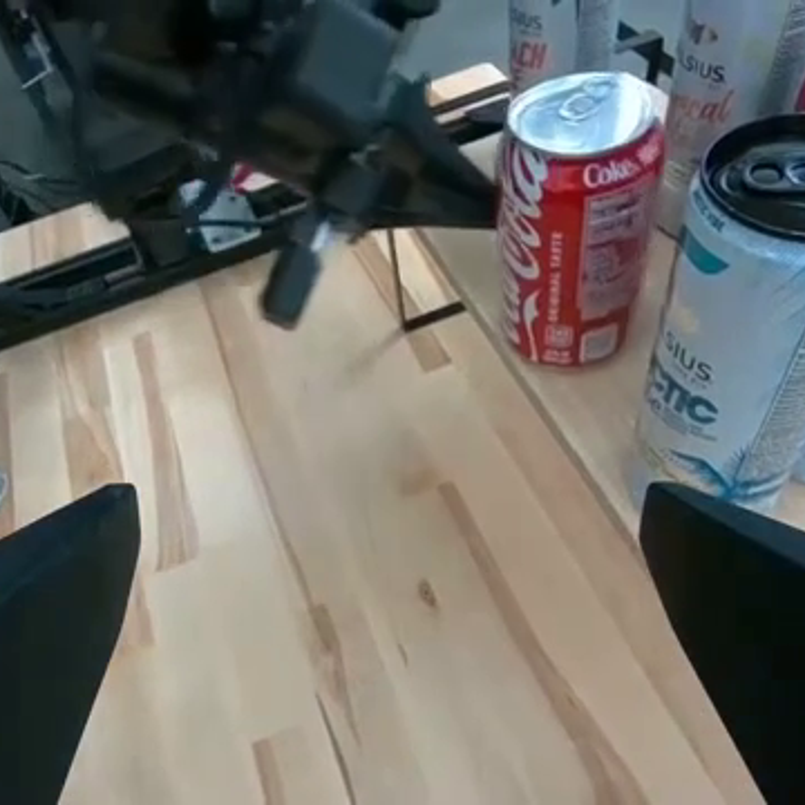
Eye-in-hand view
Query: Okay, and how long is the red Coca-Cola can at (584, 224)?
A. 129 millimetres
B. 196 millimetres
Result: A.
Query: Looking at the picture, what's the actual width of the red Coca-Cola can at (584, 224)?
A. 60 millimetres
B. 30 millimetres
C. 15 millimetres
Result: A.
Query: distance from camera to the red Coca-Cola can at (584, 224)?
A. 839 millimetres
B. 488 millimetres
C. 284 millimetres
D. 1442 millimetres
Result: C.
